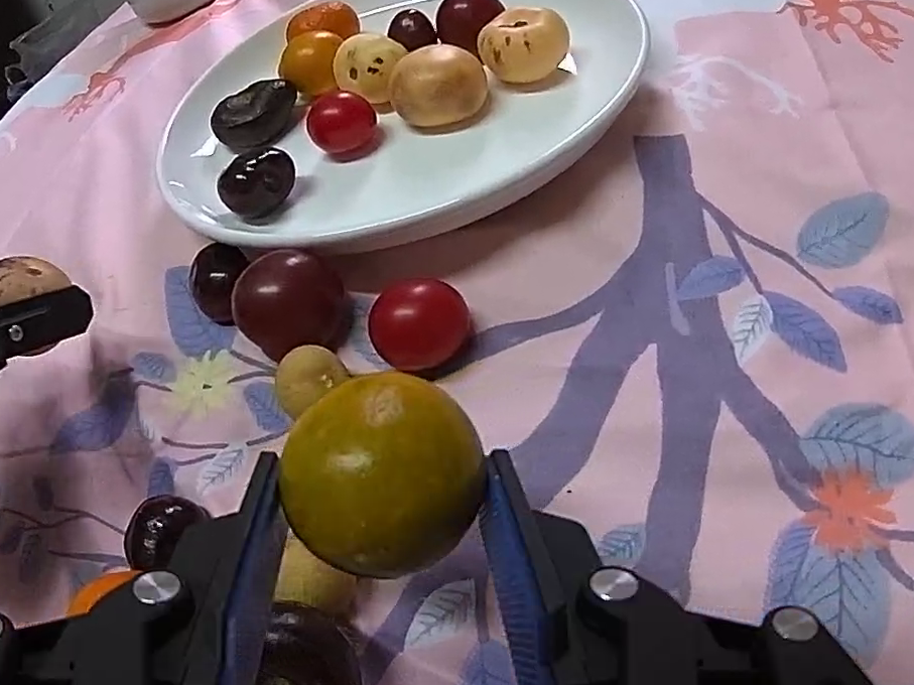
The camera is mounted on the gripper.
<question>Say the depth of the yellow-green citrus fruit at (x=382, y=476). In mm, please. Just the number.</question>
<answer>103</answer>
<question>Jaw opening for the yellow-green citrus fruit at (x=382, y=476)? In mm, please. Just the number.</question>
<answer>39</answer>
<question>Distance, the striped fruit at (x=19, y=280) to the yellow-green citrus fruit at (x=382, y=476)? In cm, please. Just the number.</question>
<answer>17.2</answer>
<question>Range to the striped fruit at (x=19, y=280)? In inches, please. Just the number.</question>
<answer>7.9</answer>
